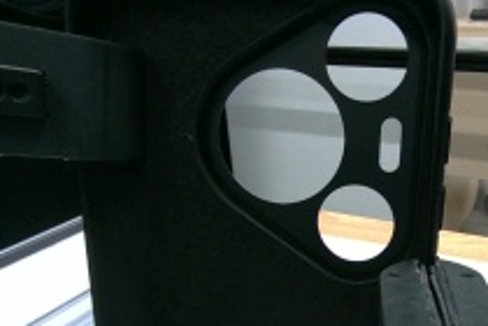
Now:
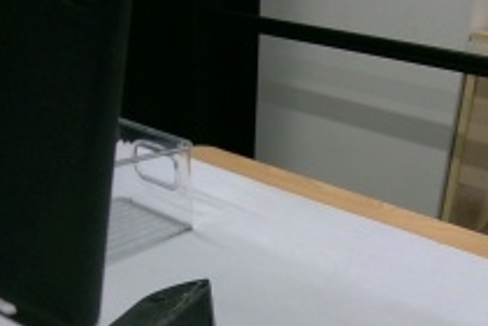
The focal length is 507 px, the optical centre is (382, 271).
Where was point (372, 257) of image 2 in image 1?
hidden
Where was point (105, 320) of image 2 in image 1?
out of view
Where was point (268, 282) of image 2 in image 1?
out of view
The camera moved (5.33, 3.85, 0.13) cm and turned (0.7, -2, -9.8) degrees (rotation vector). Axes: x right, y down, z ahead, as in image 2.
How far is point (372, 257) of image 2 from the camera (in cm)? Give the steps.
In image 1: hidden, so can't triangulate
Estimated depth ≈ 42.4 cm
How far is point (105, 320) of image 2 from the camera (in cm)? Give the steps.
In image 1: out of view, so can't triangulate
Estimated depth ≈ 31.2 cm
